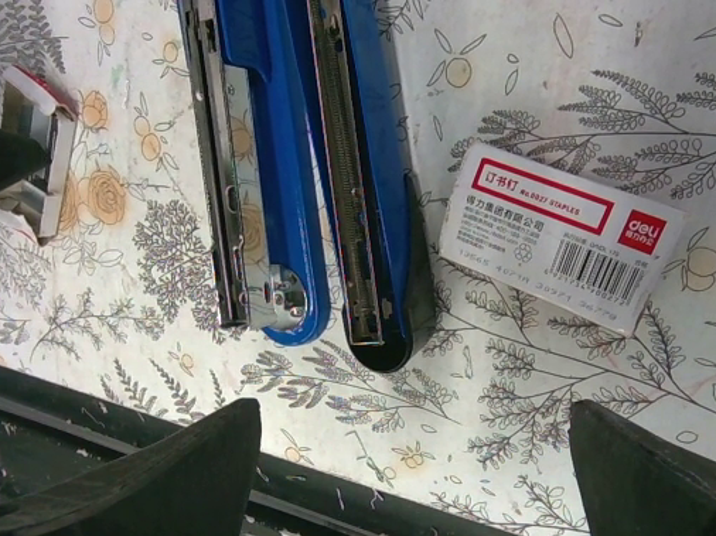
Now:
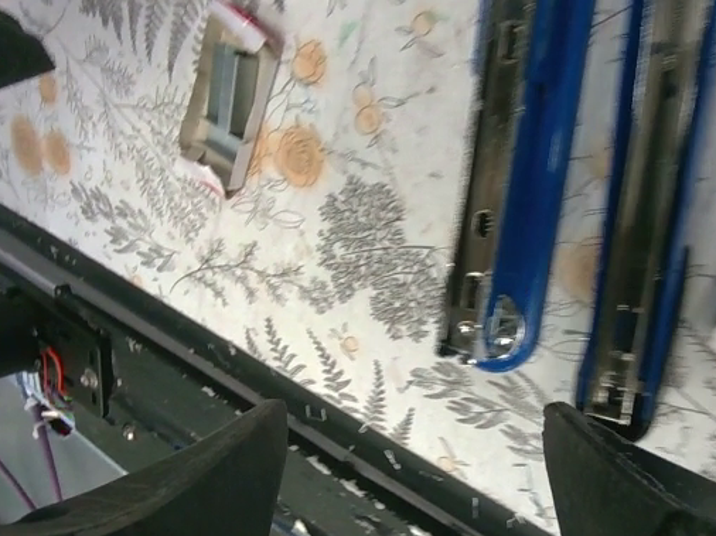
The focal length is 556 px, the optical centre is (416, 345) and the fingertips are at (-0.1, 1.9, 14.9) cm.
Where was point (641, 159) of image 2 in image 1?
[331, 111]
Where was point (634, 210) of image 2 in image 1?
[337, 151]
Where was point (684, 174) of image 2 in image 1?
[361, 107]
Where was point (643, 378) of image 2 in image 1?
[389, 299]
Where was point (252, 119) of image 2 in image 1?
[55, 172]
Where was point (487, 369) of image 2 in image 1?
[291, 344]
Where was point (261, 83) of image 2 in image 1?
[61, 140]
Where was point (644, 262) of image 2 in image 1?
[359, 195]
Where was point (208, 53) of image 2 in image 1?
[11, 116]
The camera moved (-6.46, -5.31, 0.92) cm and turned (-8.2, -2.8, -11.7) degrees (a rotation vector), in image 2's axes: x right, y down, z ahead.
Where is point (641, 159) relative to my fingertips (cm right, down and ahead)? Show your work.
Match in image 1: (331, 111)
Lens distortion: small
With the camera's turn undone = (331, 111) rotated by (8.2, 2.8, 11.7) degrees = (414, 1)
Parallax in x = 414 - 641 = -227 px
Pixels from centre = 414 - 416 = -2 px
Depth = (focal length × move right - pixels from centre × move ahead) / parallax = (556 × (-6.46) - (-2) × 0.92) / (-227) = (-3591.76 - (-1.84)) / (-227) = -3589.92 / (-227) = 15.8 cm
Right of the camera ≈ 6.5 cm
Down from the camera ≈ -5.4 cm
From the fingertips = (right, down, depth) - fingertips = (6.5, -5.4, 15.8) - (-0.1, 1.9, 14.9) = (6.6, -7.3, 0.9) cm
Is that point where the fingertips would close? no
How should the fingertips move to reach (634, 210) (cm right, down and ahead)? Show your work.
Match in image 1: (337, 151)
Lens distortion: small
With the camera's turn undone = (337, 151) rotated by (8.2, 2.8, 11.7) degrees = (412, 48)
Parallax in x = 412 - 634 = -222 px
Pixels from centre = 412 - 416 = -4 px
Depth = (focal length × move right - pixels from centre × move ahead) / parallax = (556 × (-6.46) - (-4) × 0.92) / (-222) = (-3591.76 - (-3.68)) / (-222) = -3588.08 / (-222) = 16.2 cm
Right of the camera = (x - centre x) × depth / focal length = (634 - 416) × 16.2 / 556 = 6.4 cm
Down from the camera = (y - centre y) × depth / focal length = (210 - 345) × 16.2 / 556 = -3.9 cm
From the fingertips = (right, down, depth) - fingertips = (6.4, -3.9, 16.2) - (-0.1, 1.9, 14.9) = (6.5, -5.8, 1.3) cm
Is that point where the fingertips would close? no
